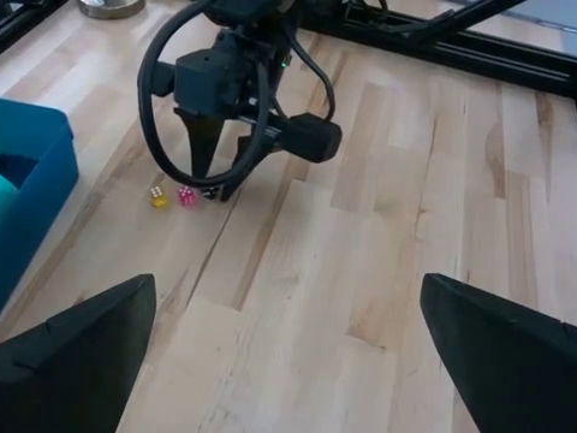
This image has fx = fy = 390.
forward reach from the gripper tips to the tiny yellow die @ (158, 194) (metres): 0.27
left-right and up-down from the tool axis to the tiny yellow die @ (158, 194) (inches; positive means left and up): (4, -2)
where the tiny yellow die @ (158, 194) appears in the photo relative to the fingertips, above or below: above
